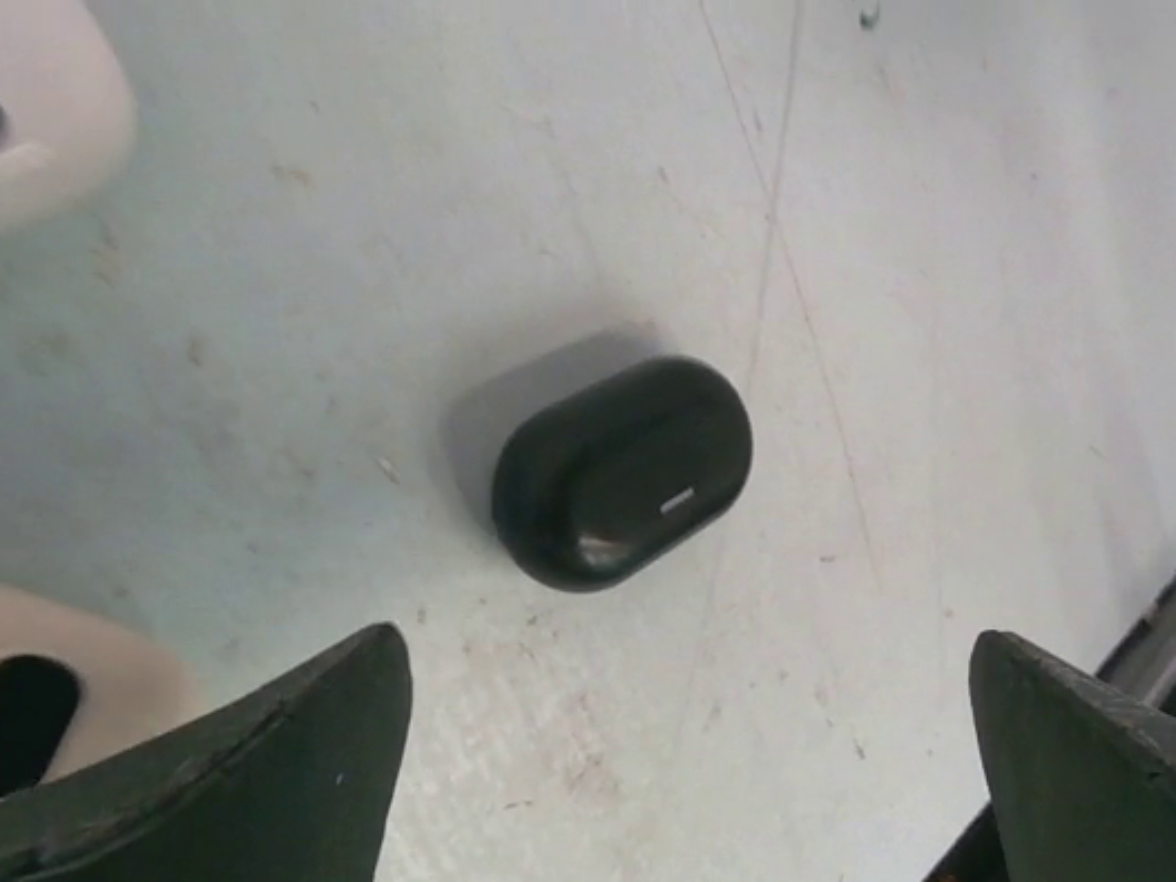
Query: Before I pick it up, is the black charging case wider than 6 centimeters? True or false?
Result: false
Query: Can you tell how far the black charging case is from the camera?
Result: 19.5 centimeters
